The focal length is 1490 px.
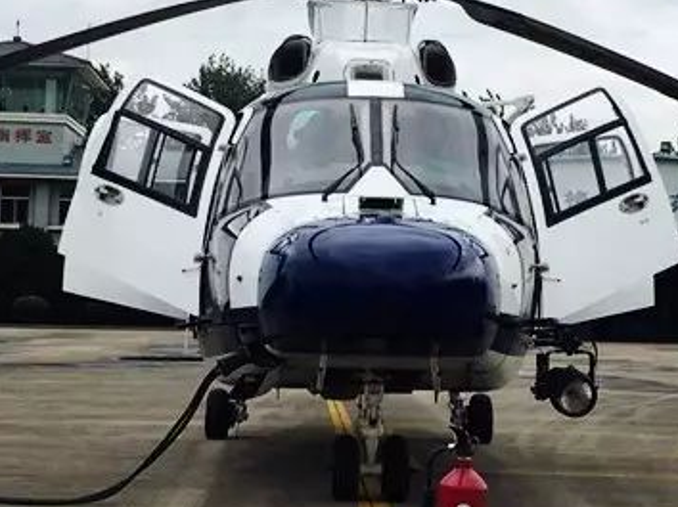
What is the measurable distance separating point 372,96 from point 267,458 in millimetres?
3523

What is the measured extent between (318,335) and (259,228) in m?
1.25

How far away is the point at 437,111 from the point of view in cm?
1049

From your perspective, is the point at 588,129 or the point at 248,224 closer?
the point at 248,224

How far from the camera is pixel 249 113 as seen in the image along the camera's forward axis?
11.2m

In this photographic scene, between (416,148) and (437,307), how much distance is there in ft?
7.33

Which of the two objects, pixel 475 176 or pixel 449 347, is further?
pixel 475 176

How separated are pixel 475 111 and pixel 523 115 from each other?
1.03 meters

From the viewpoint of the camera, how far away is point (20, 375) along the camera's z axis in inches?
913

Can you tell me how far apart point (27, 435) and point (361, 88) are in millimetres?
5309

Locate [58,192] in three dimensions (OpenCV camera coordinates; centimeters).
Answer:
(-1128, -249, 6057)

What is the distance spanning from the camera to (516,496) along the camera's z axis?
34.0 ft

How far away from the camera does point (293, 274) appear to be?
8.29 meters

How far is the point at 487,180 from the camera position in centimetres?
1018

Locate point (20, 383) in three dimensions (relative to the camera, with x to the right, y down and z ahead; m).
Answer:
(-4.50, 1.83, 21.43)

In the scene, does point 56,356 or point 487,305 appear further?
point 56,356

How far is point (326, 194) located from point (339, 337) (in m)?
1.48

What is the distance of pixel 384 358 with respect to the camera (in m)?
8.63

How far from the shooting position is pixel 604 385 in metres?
24.1

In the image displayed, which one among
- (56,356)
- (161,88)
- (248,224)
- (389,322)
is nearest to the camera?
(389,322)

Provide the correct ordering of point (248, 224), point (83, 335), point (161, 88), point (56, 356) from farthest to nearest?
1. point (83, 335)
2. point (56, 356)
3. point (161, 88)
4. point (248, 224)

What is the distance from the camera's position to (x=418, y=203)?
9.36 metres

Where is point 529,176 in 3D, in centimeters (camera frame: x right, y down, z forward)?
(145, -58, 1126)
